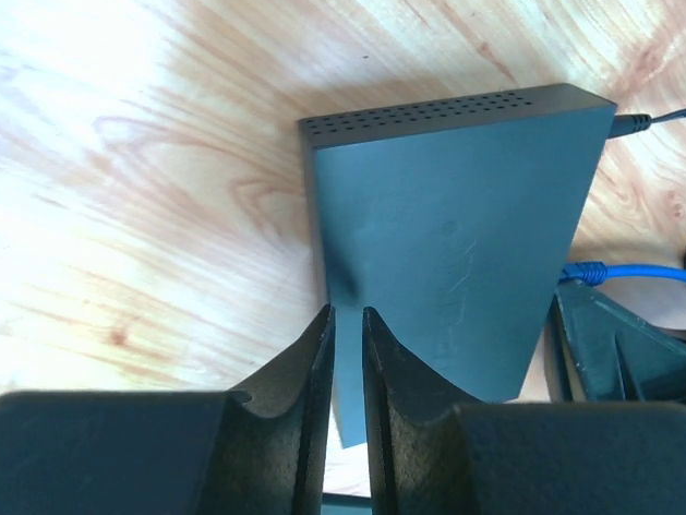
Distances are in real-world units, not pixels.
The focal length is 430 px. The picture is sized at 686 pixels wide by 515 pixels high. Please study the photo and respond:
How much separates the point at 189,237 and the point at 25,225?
0.05m

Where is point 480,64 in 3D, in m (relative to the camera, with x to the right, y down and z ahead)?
(0.045, -0.063, 0.138)

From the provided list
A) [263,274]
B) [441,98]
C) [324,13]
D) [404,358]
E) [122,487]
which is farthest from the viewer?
[263,274]

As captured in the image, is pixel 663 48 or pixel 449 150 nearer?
pixel 449 150

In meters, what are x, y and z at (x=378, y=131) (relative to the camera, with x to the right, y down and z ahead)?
(0.010, -0.036, 0.122)

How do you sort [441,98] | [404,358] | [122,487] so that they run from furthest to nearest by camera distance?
1. [441,98]
2. [404,358]
3. [122,487]

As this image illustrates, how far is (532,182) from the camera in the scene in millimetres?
139

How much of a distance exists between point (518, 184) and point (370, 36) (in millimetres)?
66

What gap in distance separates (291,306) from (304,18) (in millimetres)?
108

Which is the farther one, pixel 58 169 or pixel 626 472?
pixel 58 169

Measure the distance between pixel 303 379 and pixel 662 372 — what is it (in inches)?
7.49

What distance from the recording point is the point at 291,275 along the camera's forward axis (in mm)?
170

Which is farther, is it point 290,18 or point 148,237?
point 148,237

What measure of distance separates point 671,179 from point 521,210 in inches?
4.20

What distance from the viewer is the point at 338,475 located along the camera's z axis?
279 millimetres

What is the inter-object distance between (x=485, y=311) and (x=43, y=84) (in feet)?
0.54

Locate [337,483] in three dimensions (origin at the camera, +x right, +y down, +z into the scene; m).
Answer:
(-0.004, 0.153, 0.286)

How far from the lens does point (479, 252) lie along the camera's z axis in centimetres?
15.1

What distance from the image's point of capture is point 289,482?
0.06 metres

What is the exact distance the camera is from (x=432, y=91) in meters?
0.14

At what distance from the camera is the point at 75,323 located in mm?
157

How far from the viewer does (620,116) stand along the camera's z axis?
153mm

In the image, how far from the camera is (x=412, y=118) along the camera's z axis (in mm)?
129
